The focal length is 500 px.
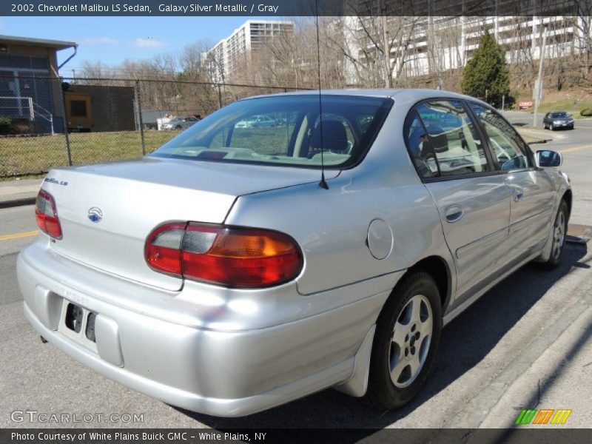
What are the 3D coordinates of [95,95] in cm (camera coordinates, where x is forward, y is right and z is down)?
(4053, -1633, -1031)

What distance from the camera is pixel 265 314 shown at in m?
1.86

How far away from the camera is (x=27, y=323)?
12.2 ft

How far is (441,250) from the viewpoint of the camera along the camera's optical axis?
2.68 metres

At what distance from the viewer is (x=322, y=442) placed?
2395 millimetres

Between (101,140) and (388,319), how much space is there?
21294 mm

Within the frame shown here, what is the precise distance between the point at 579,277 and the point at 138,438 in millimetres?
4196

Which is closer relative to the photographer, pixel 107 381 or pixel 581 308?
pixel 107 381

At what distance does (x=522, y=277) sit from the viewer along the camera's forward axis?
15.7 feet

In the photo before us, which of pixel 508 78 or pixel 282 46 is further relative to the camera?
pixel 508 78

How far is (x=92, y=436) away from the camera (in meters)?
2.43

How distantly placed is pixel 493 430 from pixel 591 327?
159 centimetres

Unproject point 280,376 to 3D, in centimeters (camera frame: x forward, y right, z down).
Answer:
(194, -6, 60)

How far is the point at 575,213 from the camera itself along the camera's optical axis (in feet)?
25.0

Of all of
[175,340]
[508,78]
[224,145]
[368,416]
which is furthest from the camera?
[508,78]

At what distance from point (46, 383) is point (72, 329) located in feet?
2.78

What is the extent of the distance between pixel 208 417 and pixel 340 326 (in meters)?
0.98

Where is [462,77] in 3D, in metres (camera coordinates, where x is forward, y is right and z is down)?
(73.00, 24.43, -21.18)

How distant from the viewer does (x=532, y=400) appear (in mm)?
2662

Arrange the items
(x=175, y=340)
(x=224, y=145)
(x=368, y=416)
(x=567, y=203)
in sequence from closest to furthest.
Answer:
1. (x=175, y=340)
2. (x=368, y=416)
3. (x=224, y=145)
4. (x=567, y=203)

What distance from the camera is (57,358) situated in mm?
3186

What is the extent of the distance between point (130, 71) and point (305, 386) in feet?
149

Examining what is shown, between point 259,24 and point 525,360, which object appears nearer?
point 525,360
